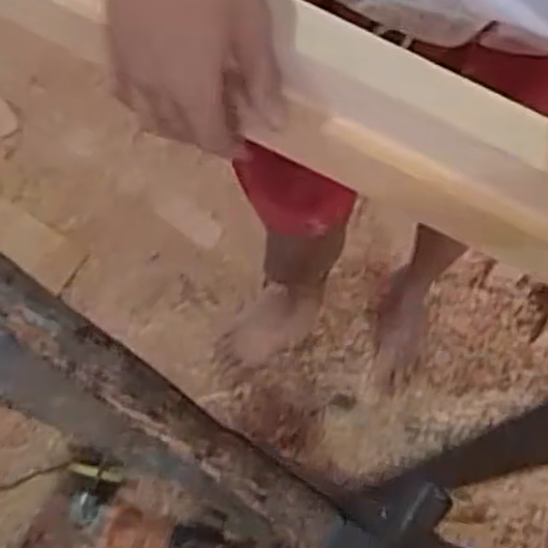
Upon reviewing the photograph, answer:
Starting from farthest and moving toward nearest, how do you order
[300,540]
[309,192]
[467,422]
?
[467,422]
[309,192]
[300,540]

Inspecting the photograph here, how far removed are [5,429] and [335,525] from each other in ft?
3.18

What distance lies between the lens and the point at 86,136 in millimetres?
1450

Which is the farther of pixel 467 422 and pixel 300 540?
pixel 467 422

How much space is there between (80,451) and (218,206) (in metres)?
0.48

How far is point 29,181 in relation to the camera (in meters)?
1.42

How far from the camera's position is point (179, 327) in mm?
1339

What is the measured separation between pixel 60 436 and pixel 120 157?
503 mm

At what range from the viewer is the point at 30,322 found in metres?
0.47

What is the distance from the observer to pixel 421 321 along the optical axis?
1327 mm

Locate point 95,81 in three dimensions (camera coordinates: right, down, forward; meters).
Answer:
(-0.329, -0.354, 1.490)

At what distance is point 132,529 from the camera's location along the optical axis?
1186mm

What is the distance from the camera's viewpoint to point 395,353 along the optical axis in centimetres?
131.2

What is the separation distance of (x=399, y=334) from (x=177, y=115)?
36.15 inches

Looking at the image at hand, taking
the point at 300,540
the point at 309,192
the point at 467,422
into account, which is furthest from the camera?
the point at 467,422

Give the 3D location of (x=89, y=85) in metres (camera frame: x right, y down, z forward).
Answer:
(-0.340, -0.346, 1.488)

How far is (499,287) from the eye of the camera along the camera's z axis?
4.505 feet

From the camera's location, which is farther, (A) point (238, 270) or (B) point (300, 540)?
(A) point (238, 270)

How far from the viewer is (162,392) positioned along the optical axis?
461 mm

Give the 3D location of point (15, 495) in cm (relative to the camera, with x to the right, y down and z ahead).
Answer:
(-42.7, 36.9, 127.1)

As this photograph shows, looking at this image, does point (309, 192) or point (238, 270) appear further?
point (238, 270)

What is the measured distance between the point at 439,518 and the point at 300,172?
0.37 m

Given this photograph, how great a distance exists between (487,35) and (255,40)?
0.16 metres
